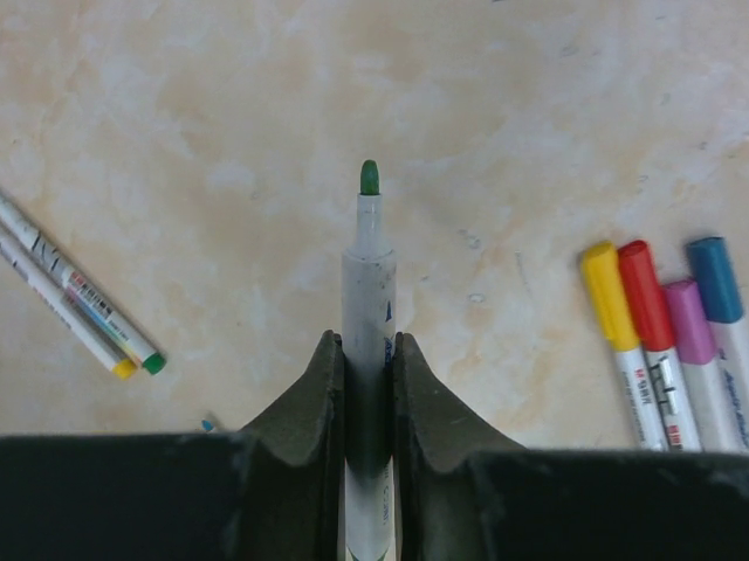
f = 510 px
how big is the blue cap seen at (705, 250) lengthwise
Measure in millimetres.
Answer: 32 millimetres, roughly.
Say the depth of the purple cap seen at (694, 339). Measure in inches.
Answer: Looks like 7.3 inches.
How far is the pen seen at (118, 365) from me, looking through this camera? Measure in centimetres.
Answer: Somewhere near 26.3 centimetres.
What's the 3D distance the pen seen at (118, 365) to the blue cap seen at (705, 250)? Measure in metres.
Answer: Approximately 0.272 metres.
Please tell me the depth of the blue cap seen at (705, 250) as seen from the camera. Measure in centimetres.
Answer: Estimated at 18.0 centimetres.
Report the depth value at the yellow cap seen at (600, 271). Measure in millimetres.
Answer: The yellow cap seen at (600, 271) sits about 189 millimetres away.
